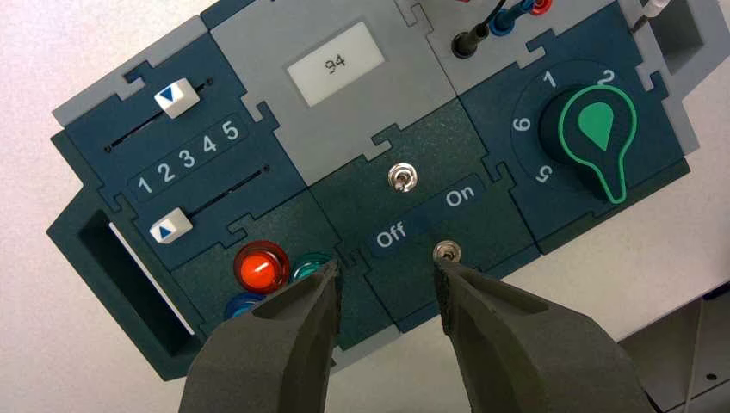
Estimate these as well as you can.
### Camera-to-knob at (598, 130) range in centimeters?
20 centimetres.

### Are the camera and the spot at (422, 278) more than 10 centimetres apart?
Yes.

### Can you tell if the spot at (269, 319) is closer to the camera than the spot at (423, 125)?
Yes.

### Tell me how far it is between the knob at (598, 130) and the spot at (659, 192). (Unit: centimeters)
18 centimetres.

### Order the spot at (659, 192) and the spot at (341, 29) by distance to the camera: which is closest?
The spot at (341, 29).

